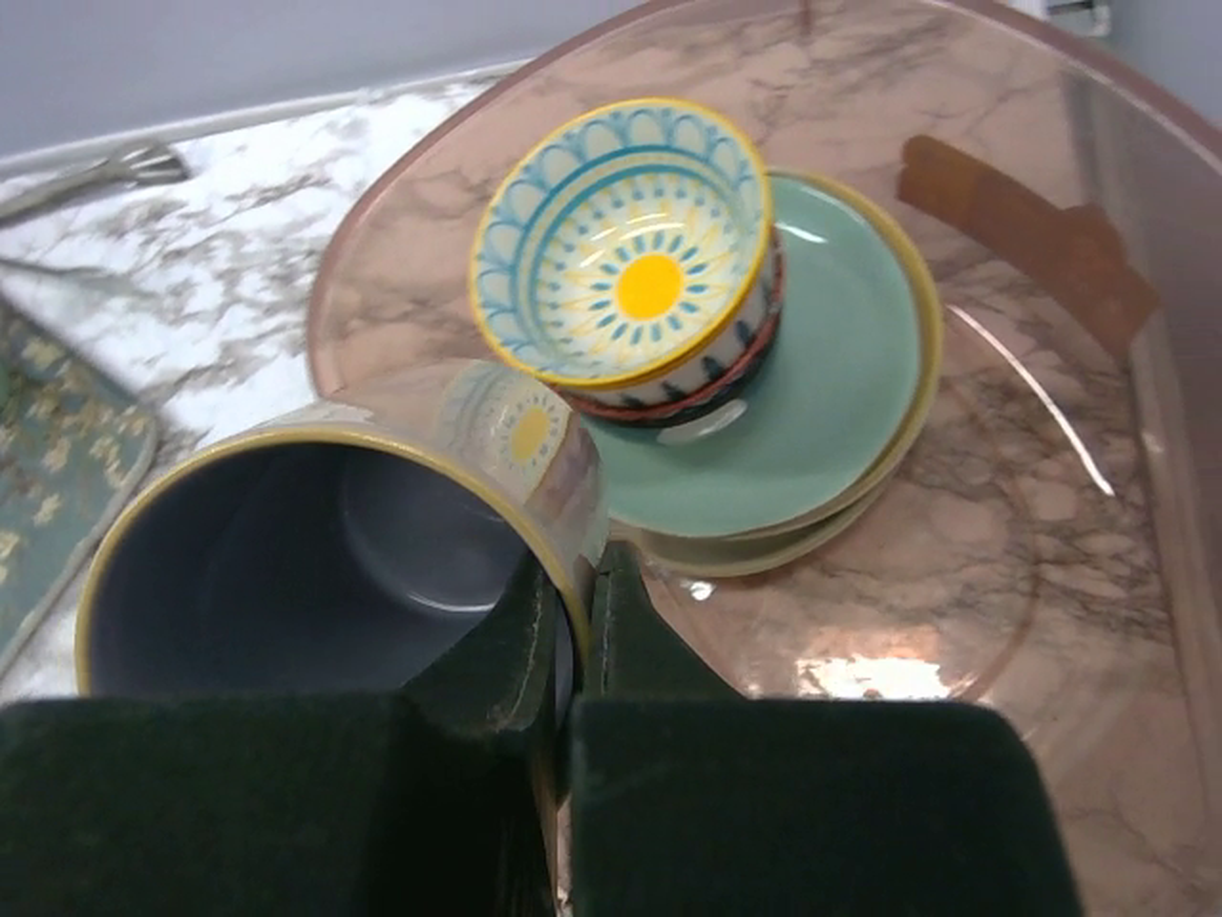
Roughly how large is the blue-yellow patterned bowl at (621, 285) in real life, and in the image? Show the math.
Real size ≈ 12.3 cm
Edges: (614, 105), (627, 407)
Size in the image = √((627 - 614)² + (407 - 105)²) = 302 px
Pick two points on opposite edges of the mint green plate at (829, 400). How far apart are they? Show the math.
Real size ≈ 18.0 cm
Edges: (661, 532), (885, 239)
Size in the image = √((885 - 661)² + (532 - 239)²) = 369 px
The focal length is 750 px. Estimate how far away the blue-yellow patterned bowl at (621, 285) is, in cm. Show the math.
Distance from the camera = focal length · real size / size in the image = 750 · 12.3 / 302 = 30.5 cm
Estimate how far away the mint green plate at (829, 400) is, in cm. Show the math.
Distance from the camera = focal length · real size / size in the image = 750 · 18.0 / 369 = 36.6 cm
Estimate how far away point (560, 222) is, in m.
0.33
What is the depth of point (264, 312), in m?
0.57
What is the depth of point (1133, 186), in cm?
29.5
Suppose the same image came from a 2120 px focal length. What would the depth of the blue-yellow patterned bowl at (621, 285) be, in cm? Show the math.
Distance from the camera = focal length · real size / size in the image = 2120 · 12.3 / 302 = 86.3 cm
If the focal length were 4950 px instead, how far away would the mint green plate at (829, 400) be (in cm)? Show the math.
Distance from the camera = focal length · real size / size in the image = 4950 · 18.0 / 369 = 241.5 cm
